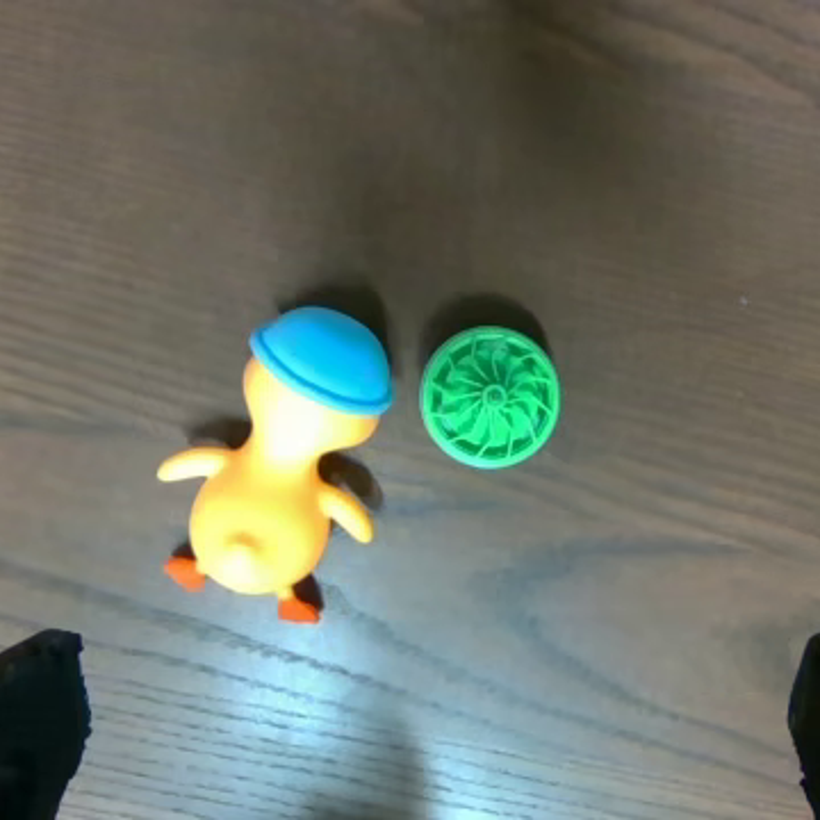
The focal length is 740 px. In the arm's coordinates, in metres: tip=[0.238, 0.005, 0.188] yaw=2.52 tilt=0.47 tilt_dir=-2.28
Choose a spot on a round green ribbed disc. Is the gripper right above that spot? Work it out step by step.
Round green ribbed disc: at (493, 383)
Spot straight below the gripper: (402, 500)
Offset right in the image ≈ 0.032 m
Offset up in the image ≈ 0.046 m
Image right, in the arm's axes = (cos(yaw), sin(yaw)) = (cos(2.52), sin(2.52)) = (-0.813, 0.582)
Image up, in the arm's axes = (-sin(yaw), cos(yaw)) = (-0.582, -0.813)
Move = offset right · image right + offset up · image up = 0.032 · (-0.813, 0.582) + 0.046 · (-0.582, -0.813) = (-0.053, -0.019) m
Target = tip + move = (0.238, 0.005) + (-0.053, -0.019) = (0.185, -0.014) m
Length of the move = √((-0.053)² + (-0.019)²) = 0.056 m
Lined up (within 0.02 m)? 0.056 ≥ 0.02, so no
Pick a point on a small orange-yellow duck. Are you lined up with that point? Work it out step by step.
Small orange-yellow duck: at (269, 509)
Spot straight below the gripper: (402, 500)
Offset right in the image ≈ -0.045 m
Offset up in the image ≈ 0.001 m
Image right, in the arm's axes = (cos(yaw), sin(yaw)) = (cos(2.52), sin(2.52)) = (-0.813, 0.582)
Image up, in the arm's axes = (-sin(yaw), cos(yaw)) = (-0.582, -0.813)
Move = offset right · image right + offset up · image up = -0.045 · (-0.813, 0.582) + 0.001 · (-0.582, -0.813) = (0.036, -0.027) m
Target = tip + move = (0.238, 0.005) + (0.036, -0.027) = (0.274, -0.022) m
Length of the move = √(0.036² + (-0.027)²) = 0.045 m
Lined up (within 0.02 m)? 0.045 ≥ 0.02, so no
